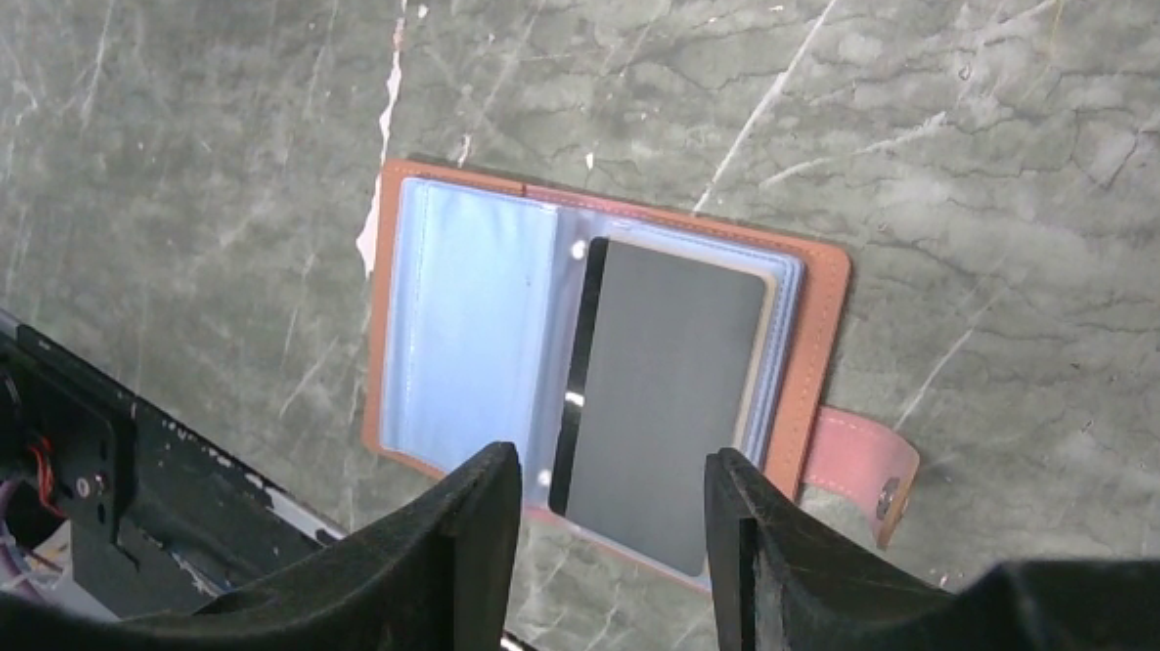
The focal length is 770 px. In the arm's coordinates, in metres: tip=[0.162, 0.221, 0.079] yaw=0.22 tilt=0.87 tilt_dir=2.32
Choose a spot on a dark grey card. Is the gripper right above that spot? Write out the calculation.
Dark grey card: pixel (675, 319)
Spot straight below the gripper: (749, 401)
Gap right in the image ≈ -0.021 m
Gap up in the image ≈ 0.020 m
Image right, in the arm's axes = (cos(yaw), sin(yaw)) = (cos(0.22), sin(0.22)) = (0.976, 0.218)
Image up, in the arm's axes = (-sin(yaw), cos(yaw)) = (-0.218, 0.976)
Move = gap right × image right + gap up × image up = -0.021 × (0.976, 0.218) + 0.020 × (-0.218, 0.976) = (-0.025, 0.015) m
New position = tip + move = (0.162, 0.221) + (-0.025, 0.015) = (0.137, 0.236) m
Distance to move = √((-0.025)² + 0.015²) = 0.029 m
Lined up (within 0.02 m)? 0.029 ≥ 0.02, so no
